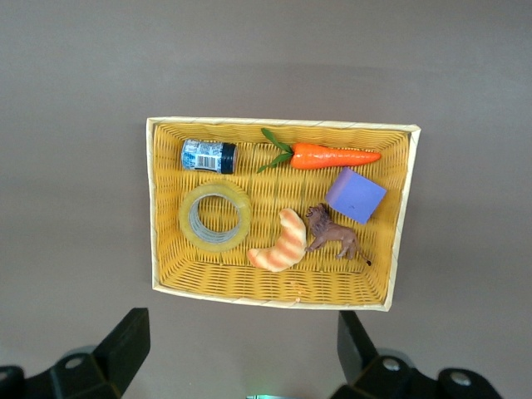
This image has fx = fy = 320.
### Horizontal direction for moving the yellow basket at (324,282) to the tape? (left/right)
left

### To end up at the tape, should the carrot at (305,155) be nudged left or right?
left

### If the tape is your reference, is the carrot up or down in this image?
up

